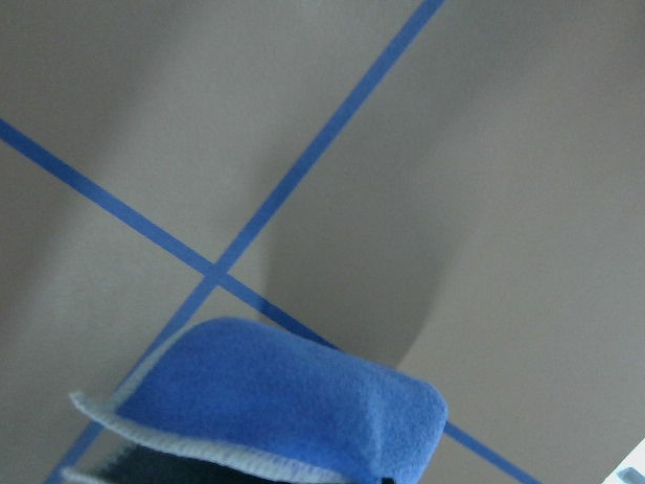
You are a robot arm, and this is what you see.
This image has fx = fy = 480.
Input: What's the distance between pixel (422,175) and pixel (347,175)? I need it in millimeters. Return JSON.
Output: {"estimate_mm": 52}
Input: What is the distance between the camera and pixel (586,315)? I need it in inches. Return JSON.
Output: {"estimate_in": 15.0}
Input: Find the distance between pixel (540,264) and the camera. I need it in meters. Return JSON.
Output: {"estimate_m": 0.360}
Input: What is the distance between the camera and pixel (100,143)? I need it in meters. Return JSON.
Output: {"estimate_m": 0.284}
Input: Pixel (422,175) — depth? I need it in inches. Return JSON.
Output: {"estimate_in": 12.8}
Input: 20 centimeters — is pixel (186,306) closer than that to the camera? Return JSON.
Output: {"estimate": false}
